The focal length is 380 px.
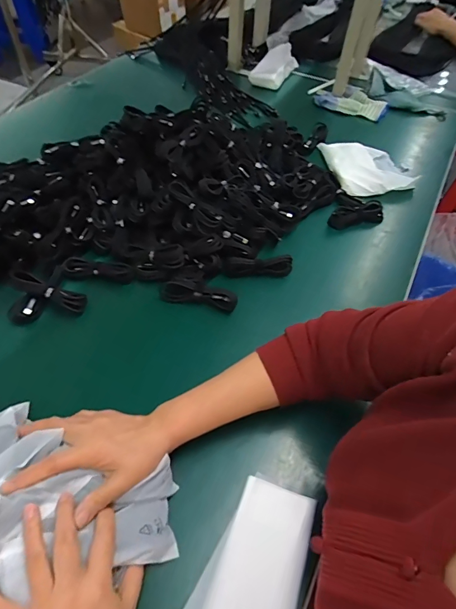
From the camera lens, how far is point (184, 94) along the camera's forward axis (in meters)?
1.071

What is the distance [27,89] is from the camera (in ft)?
7.556

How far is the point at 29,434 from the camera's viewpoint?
40.7cm

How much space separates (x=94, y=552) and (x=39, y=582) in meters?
0.046

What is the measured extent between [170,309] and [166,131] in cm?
38.0

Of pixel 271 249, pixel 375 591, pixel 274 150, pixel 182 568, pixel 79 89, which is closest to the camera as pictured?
pixel 375 591

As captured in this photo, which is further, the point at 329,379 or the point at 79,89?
the point at 79,89

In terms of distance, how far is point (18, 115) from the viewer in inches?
38.99

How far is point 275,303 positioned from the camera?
65.1cm

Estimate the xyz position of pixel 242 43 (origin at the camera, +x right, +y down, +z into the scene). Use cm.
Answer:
(4.7, -81.9, 119.3)

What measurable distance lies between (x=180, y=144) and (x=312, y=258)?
31.6cm

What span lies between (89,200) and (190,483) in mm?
494

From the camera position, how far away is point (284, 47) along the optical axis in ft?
3.888

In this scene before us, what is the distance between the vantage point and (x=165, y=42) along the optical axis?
1.250 meters

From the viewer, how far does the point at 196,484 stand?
431 millimetres

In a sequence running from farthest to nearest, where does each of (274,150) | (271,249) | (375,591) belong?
(274,150) → (271,249) → (375,591)

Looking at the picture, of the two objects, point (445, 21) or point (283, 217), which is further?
point (445, 21)

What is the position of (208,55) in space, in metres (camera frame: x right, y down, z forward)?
(-0.060, -0.755, 1.149)

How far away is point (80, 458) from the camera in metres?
0.380

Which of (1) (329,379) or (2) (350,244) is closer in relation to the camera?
(1) (329,379)

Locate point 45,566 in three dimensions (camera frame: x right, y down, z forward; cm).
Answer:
(-15.2, 21.7, 31.5)

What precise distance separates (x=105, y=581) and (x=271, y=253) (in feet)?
1.649

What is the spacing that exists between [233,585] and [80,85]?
117.7 centimetres
